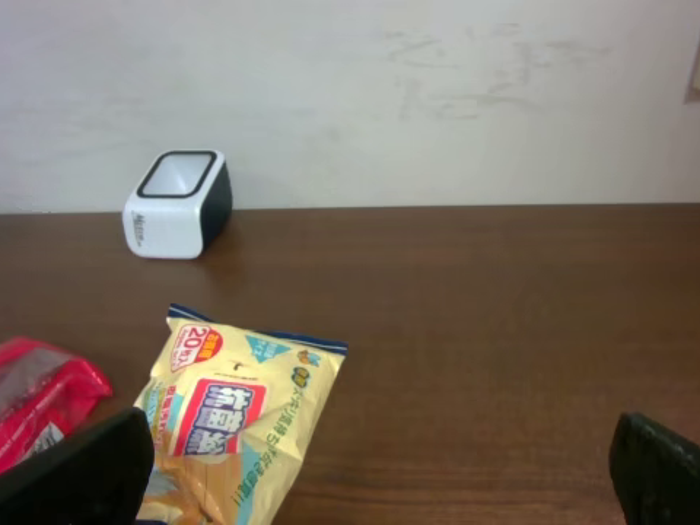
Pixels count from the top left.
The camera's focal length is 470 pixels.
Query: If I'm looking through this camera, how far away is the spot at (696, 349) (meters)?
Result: 0.352 m.
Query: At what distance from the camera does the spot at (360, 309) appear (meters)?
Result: 0.431 m.
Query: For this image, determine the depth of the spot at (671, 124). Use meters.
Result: 0.549 m.
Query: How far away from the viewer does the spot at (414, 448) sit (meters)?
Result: 0.293 m.
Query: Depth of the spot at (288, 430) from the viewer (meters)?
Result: 0.274 m.
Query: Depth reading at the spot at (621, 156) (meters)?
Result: 0.575 m.
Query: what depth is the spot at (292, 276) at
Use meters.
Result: 0.490 m.
